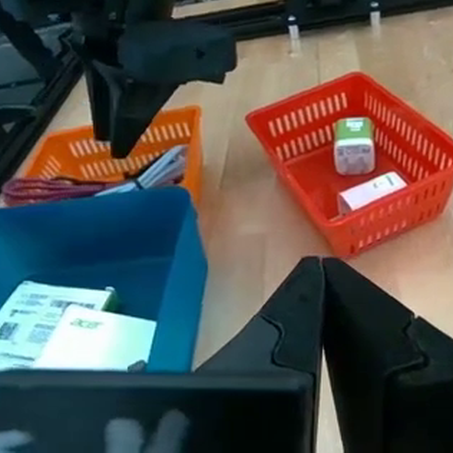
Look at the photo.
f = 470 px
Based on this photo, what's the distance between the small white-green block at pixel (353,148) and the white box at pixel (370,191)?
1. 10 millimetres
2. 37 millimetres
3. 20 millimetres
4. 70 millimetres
4
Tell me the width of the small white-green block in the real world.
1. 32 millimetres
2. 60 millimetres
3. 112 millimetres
1
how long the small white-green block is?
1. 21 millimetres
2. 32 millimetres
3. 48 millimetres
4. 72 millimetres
3
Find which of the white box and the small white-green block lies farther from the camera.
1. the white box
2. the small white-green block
2
